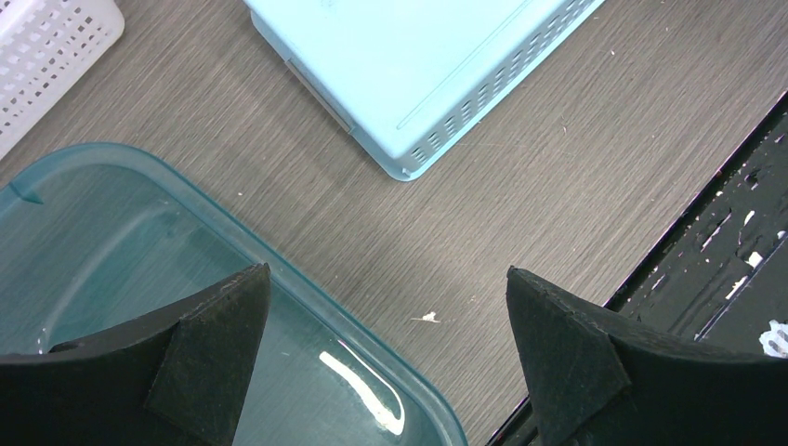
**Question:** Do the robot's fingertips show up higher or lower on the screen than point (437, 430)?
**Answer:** In the photo, the robot's fingertips appear higher than point (437, 430).

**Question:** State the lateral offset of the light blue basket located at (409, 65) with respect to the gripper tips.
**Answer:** It comes to 1.2 cm to the right.

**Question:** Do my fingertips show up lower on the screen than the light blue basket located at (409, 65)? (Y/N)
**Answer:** Y.

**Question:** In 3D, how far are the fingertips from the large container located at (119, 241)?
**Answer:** About 29.7 cm straight-line.

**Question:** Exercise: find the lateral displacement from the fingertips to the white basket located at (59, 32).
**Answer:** Maybe 24.8 cm to the left.

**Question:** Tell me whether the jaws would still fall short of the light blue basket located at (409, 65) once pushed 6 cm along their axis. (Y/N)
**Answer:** Y

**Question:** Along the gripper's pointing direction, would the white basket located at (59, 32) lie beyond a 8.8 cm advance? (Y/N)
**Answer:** Y

